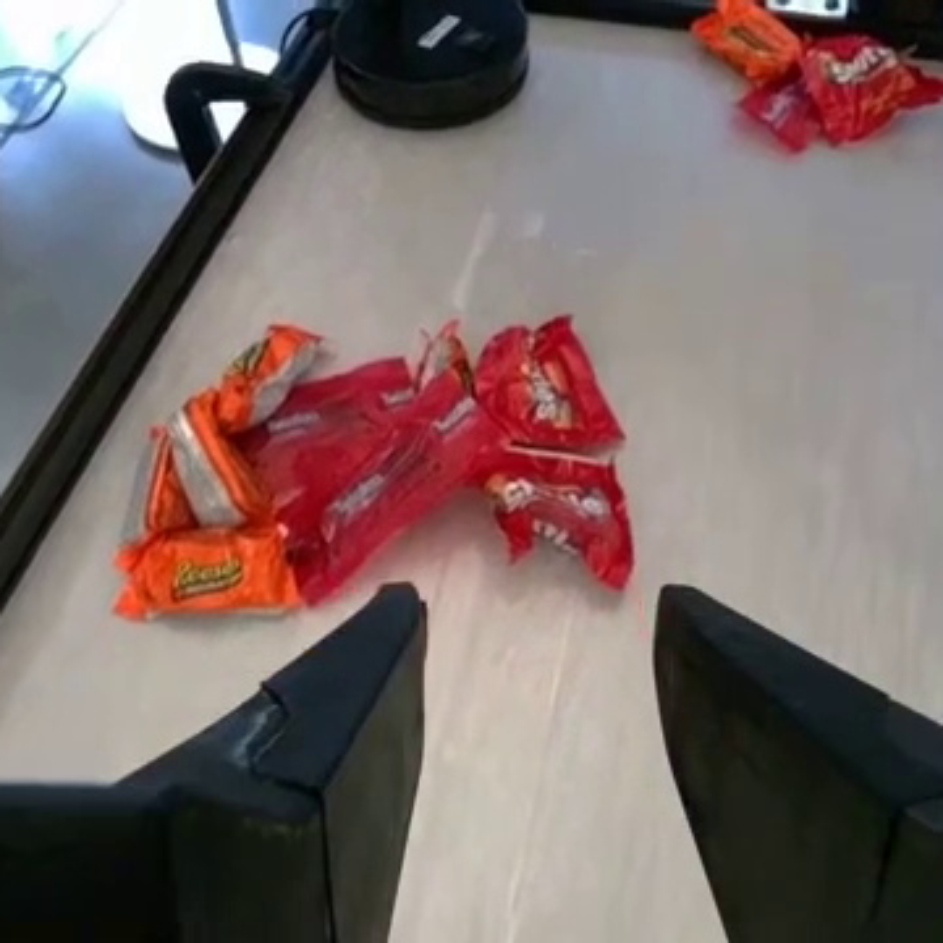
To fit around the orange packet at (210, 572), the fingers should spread 3.6 cm.
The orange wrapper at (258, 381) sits 40.3 cm from the camera.
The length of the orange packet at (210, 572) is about 7.0 cm.
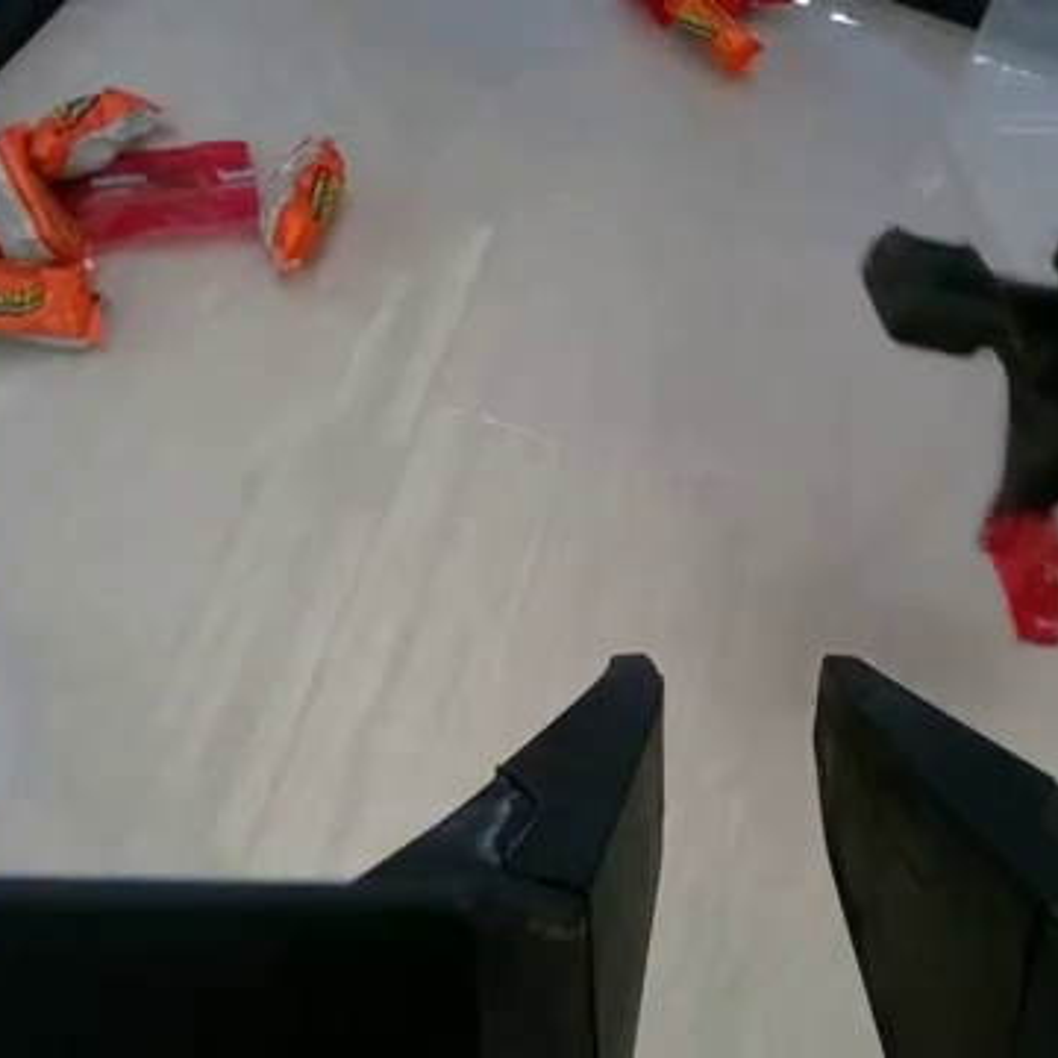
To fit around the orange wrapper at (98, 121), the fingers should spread 3.4 cm.
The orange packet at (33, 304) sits 40.6 cm from the camera.
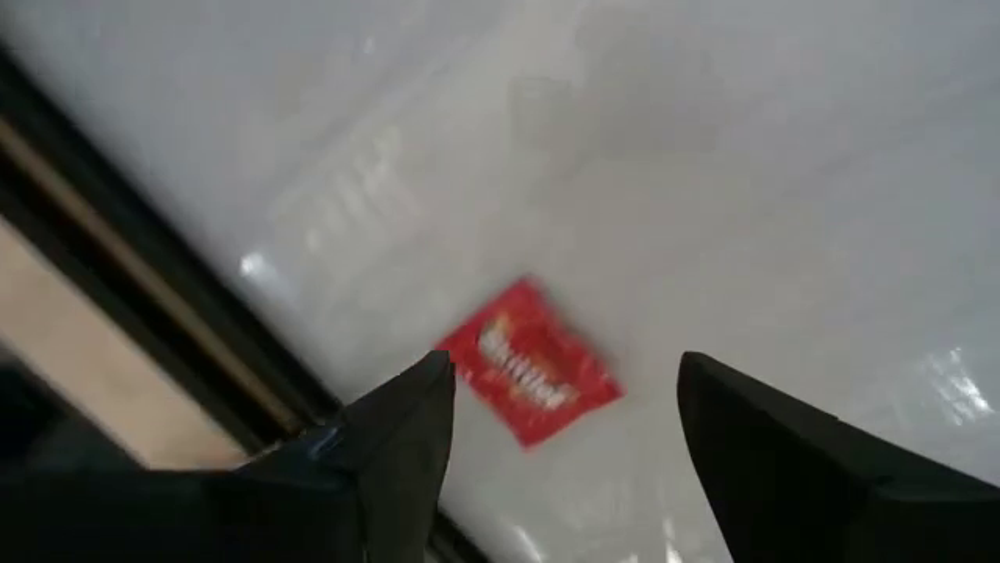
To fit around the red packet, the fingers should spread 8.2 cm.
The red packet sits 28.1 cm from the camera.
